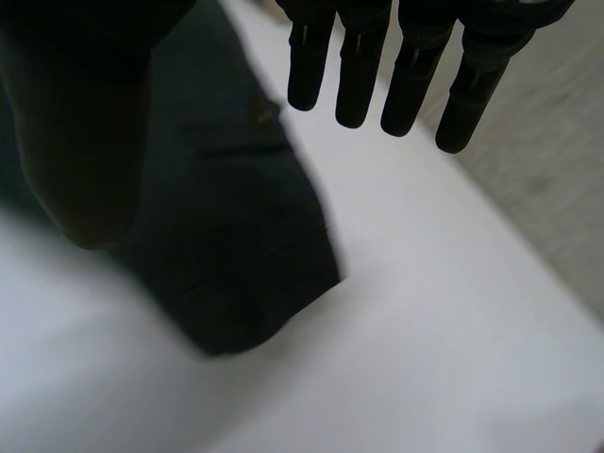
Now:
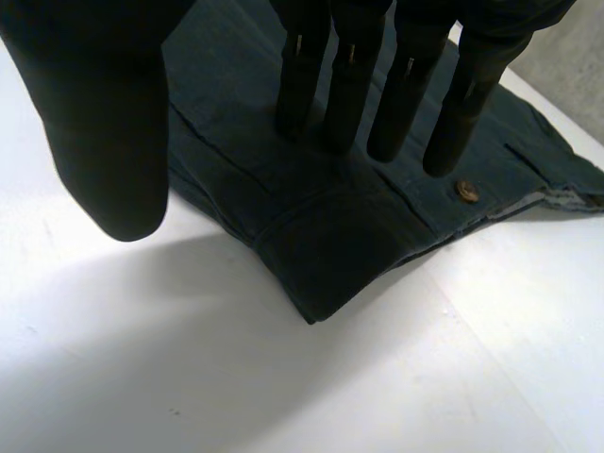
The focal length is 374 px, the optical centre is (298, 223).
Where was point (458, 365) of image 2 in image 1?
out of view
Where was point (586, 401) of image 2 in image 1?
out of view
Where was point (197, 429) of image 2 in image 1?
out of view
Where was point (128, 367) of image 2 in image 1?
out of view
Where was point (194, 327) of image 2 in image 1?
out of view
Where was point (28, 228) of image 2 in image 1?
out of view
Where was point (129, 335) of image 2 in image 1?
out of view
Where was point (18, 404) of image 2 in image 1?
out of view
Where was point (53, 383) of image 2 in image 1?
out of view
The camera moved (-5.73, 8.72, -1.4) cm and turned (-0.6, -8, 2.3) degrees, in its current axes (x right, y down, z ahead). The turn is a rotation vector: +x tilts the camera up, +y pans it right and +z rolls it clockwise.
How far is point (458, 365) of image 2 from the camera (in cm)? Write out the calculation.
In image 1: out of view, so can't triangulate
Depth ≈ 17.9 cm
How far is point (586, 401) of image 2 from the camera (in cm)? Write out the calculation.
In image 1: out of view, so can't triangulate
Depth ≈ 19.2 cm
